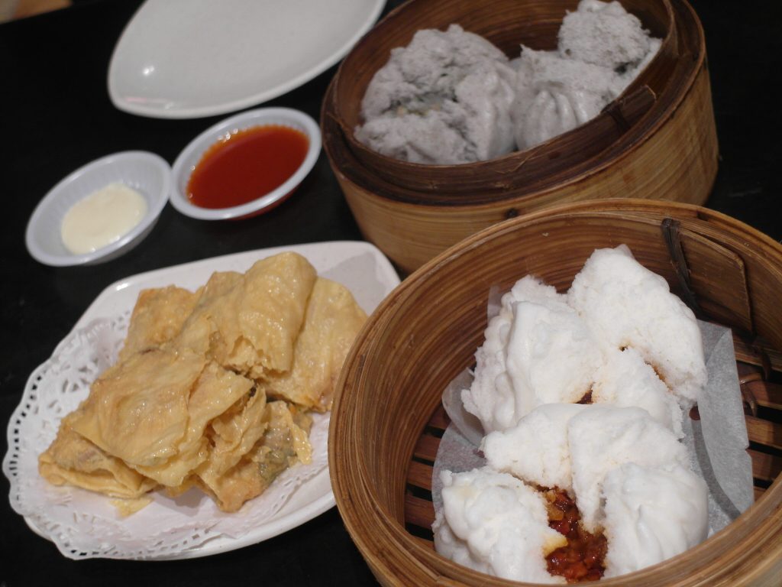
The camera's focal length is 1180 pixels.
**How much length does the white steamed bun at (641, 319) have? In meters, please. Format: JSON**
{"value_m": 0.052}

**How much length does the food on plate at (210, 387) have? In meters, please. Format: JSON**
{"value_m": 0.125}

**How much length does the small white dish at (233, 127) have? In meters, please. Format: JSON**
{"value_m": 0.078}

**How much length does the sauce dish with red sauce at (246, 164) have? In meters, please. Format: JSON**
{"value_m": 0.078}

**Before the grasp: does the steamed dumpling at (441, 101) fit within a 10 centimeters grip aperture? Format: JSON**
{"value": true}

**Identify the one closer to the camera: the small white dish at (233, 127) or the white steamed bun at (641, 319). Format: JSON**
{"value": "white steamed bun"}

